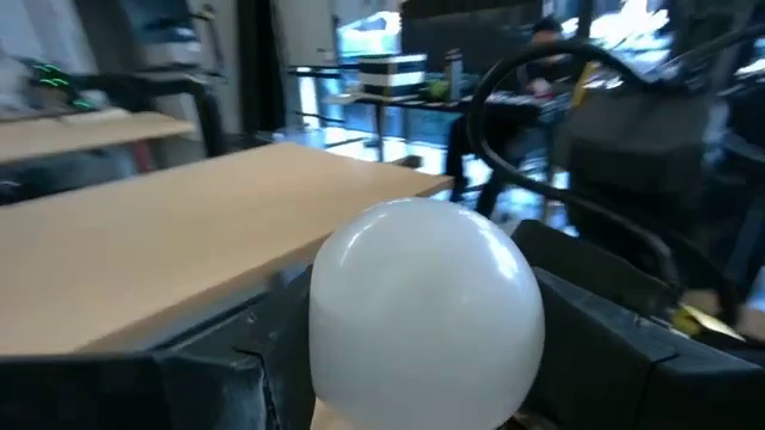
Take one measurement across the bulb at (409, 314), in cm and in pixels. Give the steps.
Real size ≈ 5.3 cm
Opposite edges: (310, 314), (543, 314)
Size in pixels = 543 − 310 = 233 px
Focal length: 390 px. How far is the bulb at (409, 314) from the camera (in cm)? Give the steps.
Distance = focal length × real size ÷ size in pixels = 390 × 5.3 ÷ 233 = 8.9 cm
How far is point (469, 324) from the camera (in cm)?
8.2
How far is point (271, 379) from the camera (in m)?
0.07
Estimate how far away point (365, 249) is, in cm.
8.8
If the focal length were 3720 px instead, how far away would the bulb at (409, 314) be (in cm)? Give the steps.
Distance = focal length × real size ÷ size in pixels = 3720 × 5.3 ÷ 233 = 84.6 cm
